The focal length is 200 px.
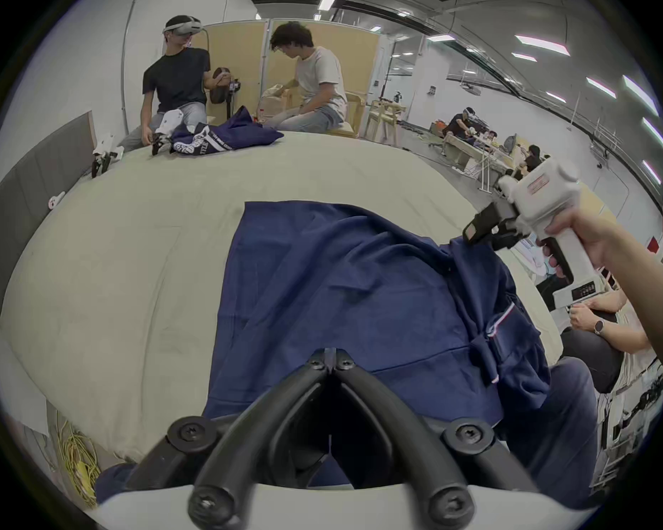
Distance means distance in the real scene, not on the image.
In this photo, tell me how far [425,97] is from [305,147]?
779.2cm

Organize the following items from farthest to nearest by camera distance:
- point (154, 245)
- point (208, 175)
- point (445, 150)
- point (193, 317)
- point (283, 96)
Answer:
1. point (445, 150)
2. point (283, 96)
3. point (208, 175)
4. point (154, 245)
5. point (193, 317)

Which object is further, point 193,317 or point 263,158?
point 263,158

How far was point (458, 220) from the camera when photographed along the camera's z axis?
510mm

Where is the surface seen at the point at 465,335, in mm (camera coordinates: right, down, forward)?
(208, 109, 258)

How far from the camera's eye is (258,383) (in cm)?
18.1

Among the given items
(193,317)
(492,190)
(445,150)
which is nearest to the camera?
(193,317)

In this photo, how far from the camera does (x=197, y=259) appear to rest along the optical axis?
276 millimetres

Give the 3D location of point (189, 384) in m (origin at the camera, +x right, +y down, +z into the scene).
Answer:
(-0.159, 0.135, 0.165)

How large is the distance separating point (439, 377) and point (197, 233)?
0.446 meters

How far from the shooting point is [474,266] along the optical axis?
0.288m

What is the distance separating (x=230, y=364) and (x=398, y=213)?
1.467 feet

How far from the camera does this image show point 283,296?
253mm

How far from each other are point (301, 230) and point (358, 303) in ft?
0.514

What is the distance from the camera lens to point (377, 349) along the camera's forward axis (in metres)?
0.229

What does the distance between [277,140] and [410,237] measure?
2.292 feet

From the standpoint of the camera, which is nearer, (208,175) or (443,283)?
(443,283)

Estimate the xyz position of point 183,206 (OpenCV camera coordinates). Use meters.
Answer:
(-0.326, -0.129, 0.357)

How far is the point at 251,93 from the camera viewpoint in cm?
129.6

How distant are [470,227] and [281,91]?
1746 mm

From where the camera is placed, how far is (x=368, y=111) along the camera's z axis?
2.782m

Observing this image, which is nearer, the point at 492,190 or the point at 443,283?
the point at 443,283

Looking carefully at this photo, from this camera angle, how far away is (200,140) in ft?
1.747
